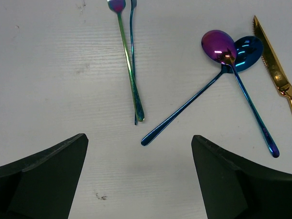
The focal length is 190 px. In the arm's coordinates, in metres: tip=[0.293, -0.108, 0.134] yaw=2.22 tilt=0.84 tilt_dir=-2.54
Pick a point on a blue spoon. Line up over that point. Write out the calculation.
Blue spoon: at (248, 50)
Spot straight below the gripper: (138, 125)
Gap right in the picture ≈ 0.141 m
Gap up in the picture ≈ 0.099 m
Picture right, in the arm's axes = (cos(yaw), sin(yaw)) = (cos(2.22), sin(2.22)) = (-0.605, 0.797)
Picture up, in the arm's axes = (-sin(yaw), cos(yaw)) = (-0.797, -0.605)
Move = gap right · picture right + gap up · picture up = 0.141 · (-0.605, 0.797) + 0.099 · (-0.797, -0.605) = (-0.164, 0.052) m
Target = tip + move = (0.293, -0.108) + (-0.164, 0.052) = (0.129, -0.056) m
Distance to move = √((-0.164)² + 0.052²) = 0.172 m
Lined up already (within 0.02 m)? 0.172 ≥ 0.02, so no
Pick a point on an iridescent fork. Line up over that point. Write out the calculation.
Iridescent fork: at (129, 66)
Spot straight below the gripper: (138, 125)
Gap right in the picture ≈ -0.012 m
Gap up in the picture ≈ 0.082 m
Picture right, in the arm's axes = (cos(yaw), sin(yaw)) = (cos(2.22), sin(2.22)) = (-0.605, 0.797)
Picture up, in the arm's axes = (-sin(yaw), cos(yaw)) = (-0.797, -0.605)
Move = gap right · picture right + gap up · picture up = -0.012 · (-0.605, 0.797) + 0.082 · (-0.797, -0.605) = (-0.058, -0.059) m
Target = tip + move = (0.293, -0.108) + (-0.058, -0.059) = (0.235, -0.167) m
Distance to move = √((-0.058)² + (-0.059)²) = 0.083 m
Lined up already (within 0.02 m)? 0.083 ≥ 0.02, so no
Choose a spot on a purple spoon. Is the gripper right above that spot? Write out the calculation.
Purple spoon: at (218, 43)
Spot straight below the gripper: (138, 125)
Gap right in the picture ≈ 0.105 m
Gap up in the picture ≈ 0.109 m
Picture right, in the arm's axes = (cos(yaw), sin(yaw)) = (cos(2.22), sin(2.22)) = (-0.605, 0.797)
Picture up, in the arm's axes = (-sin(yaw), cos(yaw)) = (-0.797, -0.605)
Move = gap right · picture right + gap up · picture up = 0.105 · (-0.605, 0.797) + 0.109 · (-0.797, -0.605) = (-0.150, 0.018) m
Target = tip + move = (0.293, -0.108) + (-0.150, 0.018) = (0.143, -0.090) m
Distance to move = √((-0.150)² + 0.018²) = 0.151 m
Lined up (within 0.02 m)? 0.151 ≥ 0.02, so no
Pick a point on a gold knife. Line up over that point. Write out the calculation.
Gold knife: at (279, 78)
Spot straight below the gripper: (138, 125)
Gap right in the picture ≈ 0.200 m
Gap up in the picture ≈ 0.067 m
Picture right, in the arm's axes = (cos(yaw), sin(yaw)) = (cos(2.22), sin(2.22)) = (-0.605, 0.797)
Picture up, in the arm's axes = (-sin(yaw), cos(yaw)) = (-0.797, -0.605)
Move = gap right · picture right + gap up · picture up = 0.200 · (-0.605, 0.797) + 0.067 · (-0.797, -0.605) = (-0.174, 0.119) m
Target = tip + move = (0.293, -0.108) + (-0.174, 0.119) = (0.119, 0.011) m
Distance to move = √((-0.174)² + 0.119²) = 0.211 m
Lined up already (within 0.02 m)? 0.211 ≥ 0.02, so no
